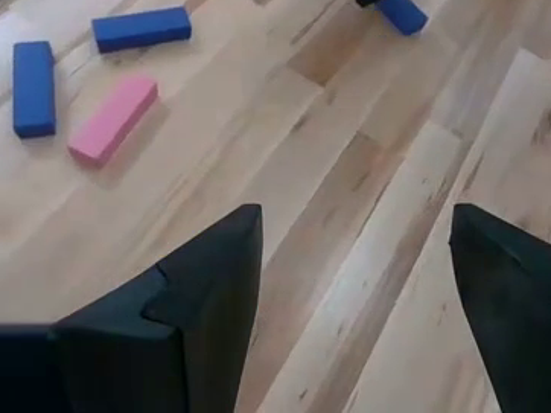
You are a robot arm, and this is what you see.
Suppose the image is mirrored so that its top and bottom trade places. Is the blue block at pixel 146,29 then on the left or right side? left
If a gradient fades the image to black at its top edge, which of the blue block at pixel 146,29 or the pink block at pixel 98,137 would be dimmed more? the blue block
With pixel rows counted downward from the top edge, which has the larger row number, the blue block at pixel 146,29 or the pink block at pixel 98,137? the pink block
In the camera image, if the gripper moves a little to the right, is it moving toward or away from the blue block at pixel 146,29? away from
